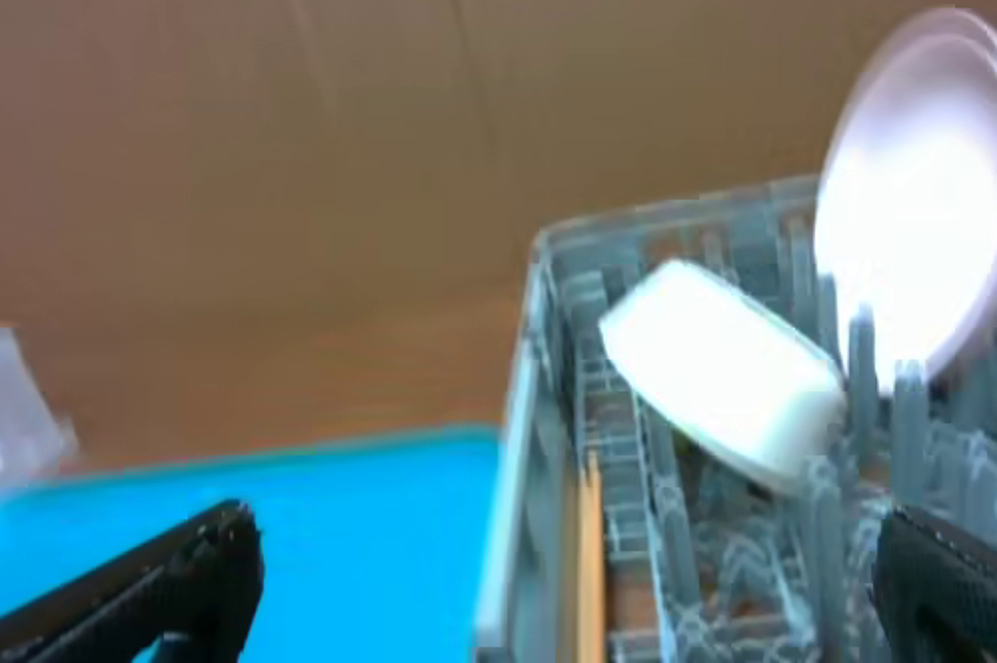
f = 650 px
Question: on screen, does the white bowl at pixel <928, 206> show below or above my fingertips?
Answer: In the image, the white bowl at pixel <928, 206> is above the fingertips.

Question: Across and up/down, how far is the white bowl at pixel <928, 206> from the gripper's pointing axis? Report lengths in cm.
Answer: Aligning the claw with the white bowl at pixel <928, 206> in the gripper's own frame takes 19.4 centimeters to the right and 2.7 centimeters down.

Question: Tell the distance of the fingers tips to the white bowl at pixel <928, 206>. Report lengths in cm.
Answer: The white bowl at pixel <928, 206> is 33.2 centimeters away.

